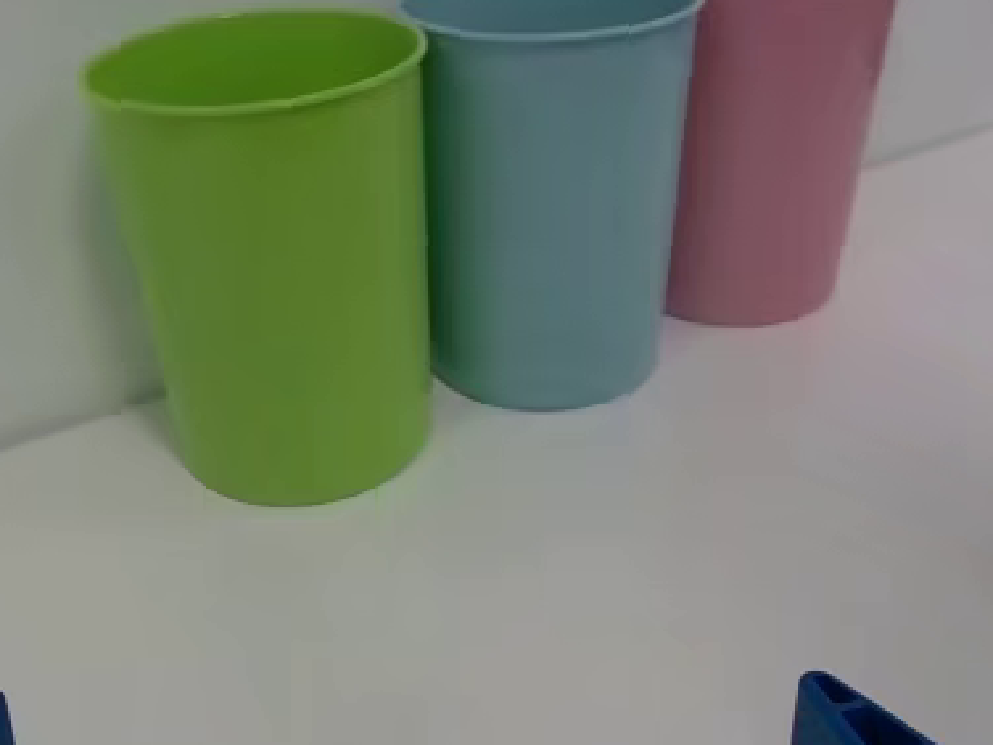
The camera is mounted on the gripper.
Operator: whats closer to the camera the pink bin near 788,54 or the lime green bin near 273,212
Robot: The lime green bin
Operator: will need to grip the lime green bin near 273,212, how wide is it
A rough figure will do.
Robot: About 14 centimetres
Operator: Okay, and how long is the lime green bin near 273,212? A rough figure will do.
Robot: About 26 centimetres
